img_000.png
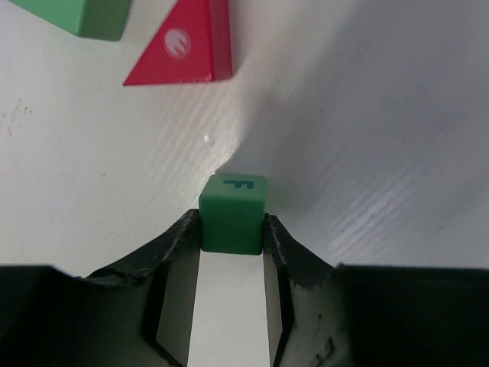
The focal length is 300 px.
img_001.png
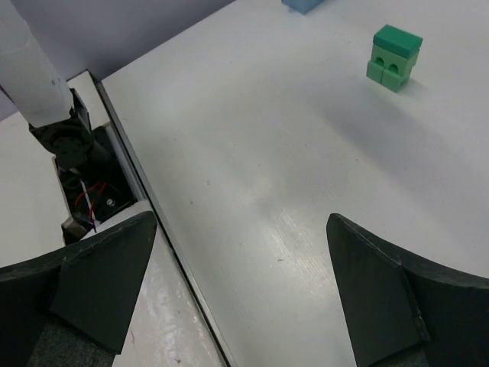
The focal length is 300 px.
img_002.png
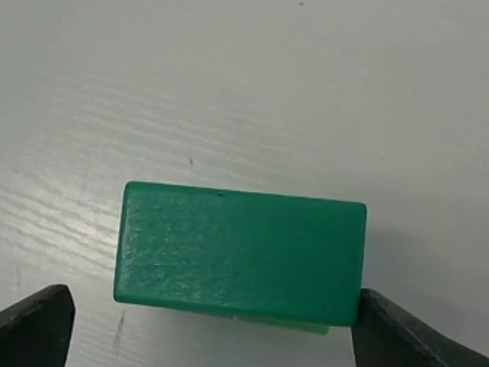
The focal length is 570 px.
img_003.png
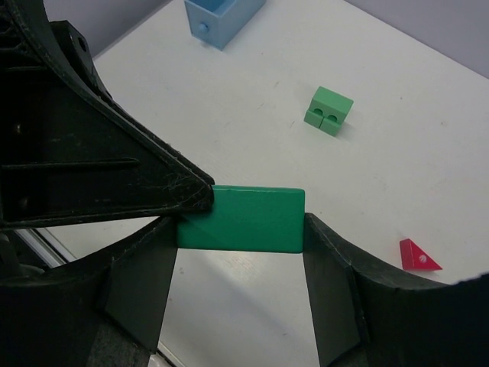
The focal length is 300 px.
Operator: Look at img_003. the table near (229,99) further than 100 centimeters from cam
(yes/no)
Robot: No
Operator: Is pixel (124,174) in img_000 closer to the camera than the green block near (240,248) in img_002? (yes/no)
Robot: No
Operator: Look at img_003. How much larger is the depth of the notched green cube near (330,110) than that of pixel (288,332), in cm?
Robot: 7
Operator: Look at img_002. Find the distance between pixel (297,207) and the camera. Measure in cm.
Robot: 14
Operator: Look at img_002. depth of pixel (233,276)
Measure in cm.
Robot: 14
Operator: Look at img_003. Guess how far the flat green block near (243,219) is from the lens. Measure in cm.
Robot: 14
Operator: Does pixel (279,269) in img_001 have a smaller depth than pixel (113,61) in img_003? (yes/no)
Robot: Yes
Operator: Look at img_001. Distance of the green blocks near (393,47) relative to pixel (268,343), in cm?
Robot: 42
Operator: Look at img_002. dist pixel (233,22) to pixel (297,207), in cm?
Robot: 11
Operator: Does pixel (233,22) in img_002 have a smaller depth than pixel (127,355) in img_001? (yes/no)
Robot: Yes
